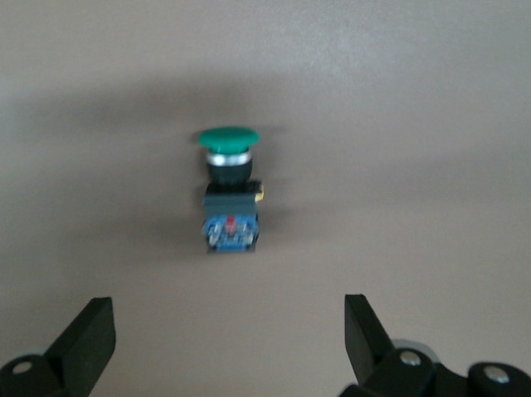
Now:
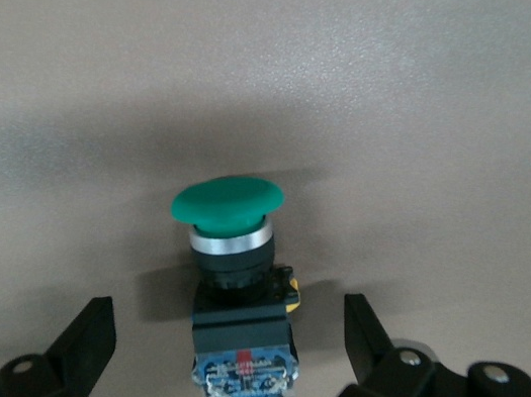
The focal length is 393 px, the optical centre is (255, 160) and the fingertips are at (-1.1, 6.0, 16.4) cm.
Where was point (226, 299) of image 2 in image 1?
[223, 188]
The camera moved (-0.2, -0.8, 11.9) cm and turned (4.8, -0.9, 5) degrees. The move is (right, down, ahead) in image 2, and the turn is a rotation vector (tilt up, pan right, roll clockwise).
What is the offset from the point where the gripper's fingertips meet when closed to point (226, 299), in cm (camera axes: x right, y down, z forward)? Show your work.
In image 1: (223, 188)
Lens distortion: small
Without the rotation = (223, 188) rotated by (-4.8, 0.9, -5) degrees = (233, 224)
Disparity in y = 224 − 299 = -75 px
Pixels from centre = 224 − 160 = 64 px
Depth = (focal length × move down − pixels from centre × move ahead) / disparity = (393 × (-0.8) − 64 × 11.9) / (-75) = (-314.4 − 761.6) / (-75) = -1076 / (-75) = 14.3 cm
Right of the camera = (x − centre x) × depth / focal length = (226 − 255) × 14.3 / 393 = -1.1 cm
Down from the camera = (y − centre y) × depth / focal length = (299 − 160) × 14.3 / 393 = 5.1 cm
Offset = (right, down, depth) − fingertips = (-1.1, 5.1, 14.3) − (-1.1, 6.0, 16.4) = (0.0, -0.9, -2.1) cm
If I closed now, would that point be between the fingertips? maybe
